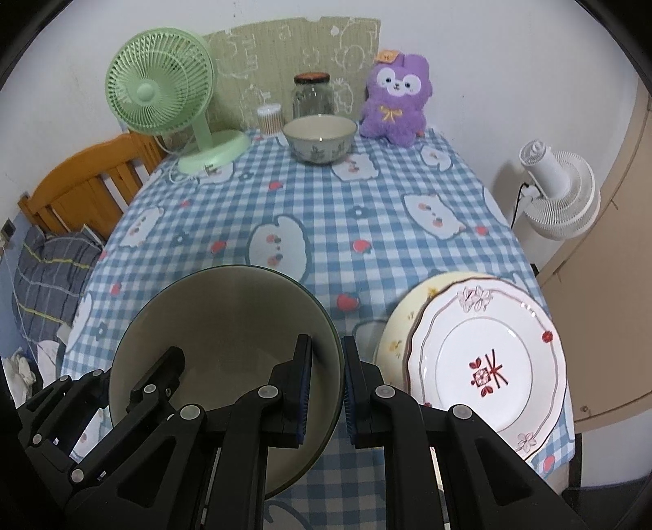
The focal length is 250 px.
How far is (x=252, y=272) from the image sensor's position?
13.2 centimetres

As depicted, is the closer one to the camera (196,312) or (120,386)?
(120,386)

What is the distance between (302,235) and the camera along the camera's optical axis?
313 mm

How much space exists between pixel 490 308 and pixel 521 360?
0.214ft

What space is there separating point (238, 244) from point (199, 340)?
18.9 cm

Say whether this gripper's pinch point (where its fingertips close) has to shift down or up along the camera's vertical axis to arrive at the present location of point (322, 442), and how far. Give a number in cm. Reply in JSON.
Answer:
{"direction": "down", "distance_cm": 2.4}

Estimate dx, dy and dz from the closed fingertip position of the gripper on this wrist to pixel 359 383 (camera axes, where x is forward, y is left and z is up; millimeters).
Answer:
(-47, -11, 0)

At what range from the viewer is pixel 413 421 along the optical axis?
6.1cm

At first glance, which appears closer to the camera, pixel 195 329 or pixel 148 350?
pixel 148 350

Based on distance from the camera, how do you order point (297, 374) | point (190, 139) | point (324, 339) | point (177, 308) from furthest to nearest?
1. point (190, 139)
2. point (177, 308)
3. point (324, 339)
4. point (297, 374)

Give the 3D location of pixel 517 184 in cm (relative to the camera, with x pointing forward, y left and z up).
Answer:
(63.2, -67.1, 33.3)

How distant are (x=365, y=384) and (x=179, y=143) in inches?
28.13

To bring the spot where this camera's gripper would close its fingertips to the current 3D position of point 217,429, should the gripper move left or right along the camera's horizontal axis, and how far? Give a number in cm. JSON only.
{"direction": "left", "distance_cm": 3.4}

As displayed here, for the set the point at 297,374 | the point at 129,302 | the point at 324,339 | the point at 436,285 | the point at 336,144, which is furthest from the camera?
the point at 336,144

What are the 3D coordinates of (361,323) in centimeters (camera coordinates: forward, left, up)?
(24.5, -3.7, -4.3)

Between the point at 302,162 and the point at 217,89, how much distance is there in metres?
0.307

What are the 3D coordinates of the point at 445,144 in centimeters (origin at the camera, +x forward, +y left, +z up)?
(45.9, -27.4, 30.6)

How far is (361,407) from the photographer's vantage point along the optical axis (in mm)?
71

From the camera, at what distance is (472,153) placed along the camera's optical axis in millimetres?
566

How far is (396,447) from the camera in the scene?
5.2 cm

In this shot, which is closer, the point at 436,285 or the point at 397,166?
the point at 436,285

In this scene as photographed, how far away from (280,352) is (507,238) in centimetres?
36.0

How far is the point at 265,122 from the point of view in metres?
0.444

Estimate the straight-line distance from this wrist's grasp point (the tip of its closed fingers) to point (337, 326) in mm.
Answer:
116

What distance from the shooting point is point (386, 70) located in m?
0.358

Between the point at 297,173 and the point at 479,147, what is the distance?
0.551 metres

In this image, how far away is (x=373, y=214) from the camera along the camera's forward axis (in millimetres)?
330
